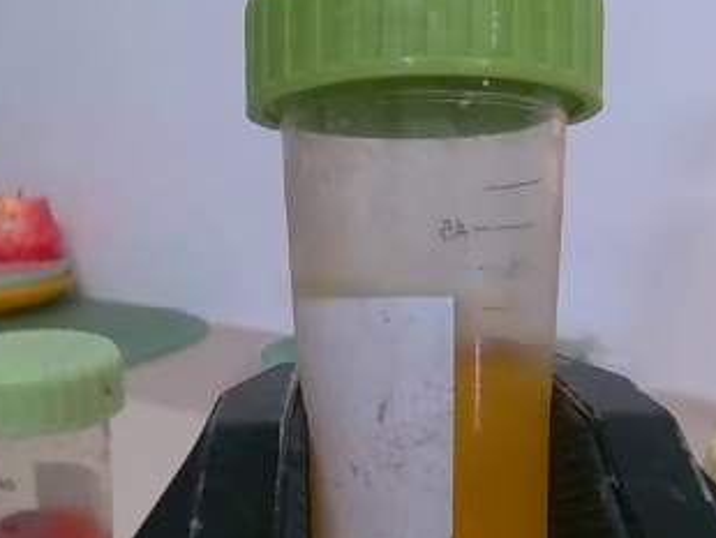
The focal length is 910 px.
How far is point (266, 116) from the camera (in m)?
0.082
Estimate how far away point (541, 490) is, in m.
0.084
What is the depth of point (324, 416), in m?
0.082
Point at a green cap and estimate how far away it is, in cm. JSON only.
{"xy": [439, 8], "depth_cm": 7.1}
